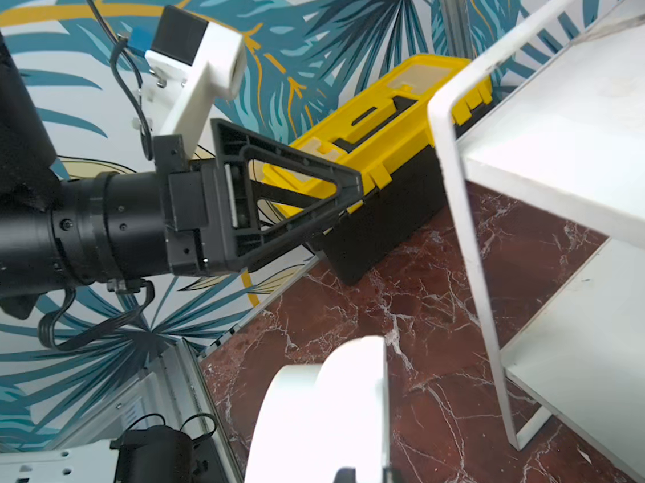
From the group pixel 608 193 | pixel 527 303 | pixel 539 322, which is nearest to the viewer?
pixel 608 193

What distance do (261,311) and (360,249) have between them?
0.21 metres

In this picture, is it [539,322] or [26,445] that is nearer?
[539,322]

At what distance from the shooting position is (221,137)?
0.19 meters

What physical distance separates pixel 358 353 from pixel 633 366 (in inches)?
8.43

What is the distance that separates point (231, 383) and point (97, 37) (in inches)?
17.91

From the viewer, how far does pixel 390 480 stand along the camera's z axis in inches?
3.24

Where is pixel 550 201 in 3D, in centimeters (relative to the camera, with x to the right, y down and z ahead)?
(8.1, -1.3, 12.9)

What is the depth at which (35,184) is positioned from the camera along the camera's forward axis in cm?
20.4

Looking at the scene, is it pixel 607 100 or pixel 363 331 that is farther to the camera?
pixel 363 331

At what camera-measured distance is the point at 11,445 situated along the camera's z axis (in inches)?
25.44

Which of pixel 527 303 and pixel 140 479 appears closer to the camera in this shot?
pixel 140 479

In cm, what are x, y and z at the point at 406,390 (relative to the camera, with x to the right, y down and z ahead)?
(10.5, 17.2, 45.6)

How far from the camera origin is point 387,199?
1.847 feet

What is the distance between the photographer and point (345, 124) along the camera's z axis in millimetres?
600

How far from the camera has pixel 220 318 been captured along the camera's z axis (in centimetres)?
73.8

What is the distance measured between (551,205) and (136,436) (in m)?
0.42

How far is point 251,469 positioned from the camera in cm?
11.3

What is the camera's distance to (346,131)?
58.8cm

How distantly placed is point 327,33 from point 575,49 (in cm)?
53.0

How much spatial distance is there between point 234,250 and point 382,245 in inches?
17.54

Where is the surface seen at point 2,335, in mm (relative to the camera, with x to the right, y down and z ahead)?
(-442, 125, 584)

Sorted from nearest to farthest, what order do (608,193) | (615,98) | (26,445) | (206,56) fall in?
1. (608,193)
2. (615,98)
3. (206,56)
4. (26,445)
